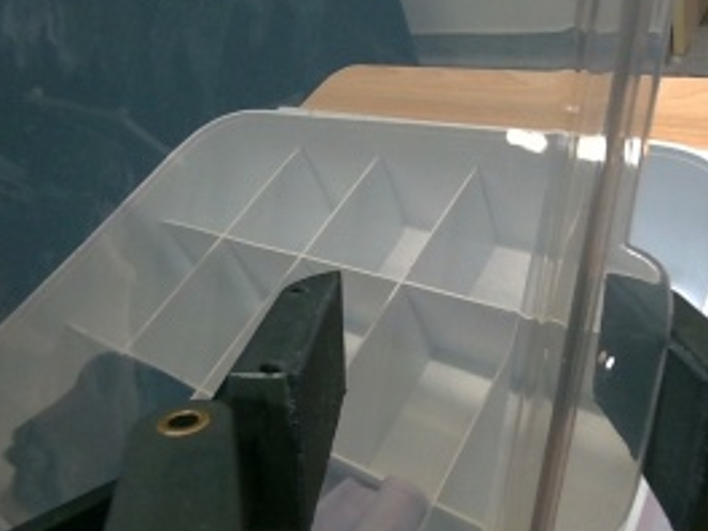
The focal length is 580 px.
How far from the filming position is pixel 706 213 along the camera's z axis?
210 mm

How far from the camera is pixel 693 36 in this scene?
4.193ft

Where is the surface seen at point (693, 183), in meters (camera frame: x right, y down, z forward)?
(0.131, -0.032, 0.211)

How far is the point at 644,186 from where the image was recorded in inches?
9.13

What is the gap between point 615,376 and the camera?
7.8cm

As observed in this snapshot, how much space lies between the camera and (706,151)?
12.04 inches

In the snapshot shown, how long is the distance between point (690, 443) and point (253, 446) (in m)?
0.06

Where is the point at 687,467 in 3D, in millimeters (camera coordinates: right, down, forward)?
(43, 26, 69)

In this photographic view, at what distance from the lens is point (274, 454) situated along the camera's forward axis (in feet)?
0.24

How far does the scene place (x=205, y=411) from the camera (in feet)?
0.23

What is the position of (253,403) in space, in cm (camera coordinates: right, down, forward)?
(-1.2, 1.6, 7.1)

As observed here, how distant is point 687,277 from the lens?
0.24 meters

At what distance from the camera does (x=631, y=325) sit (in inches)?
3.00
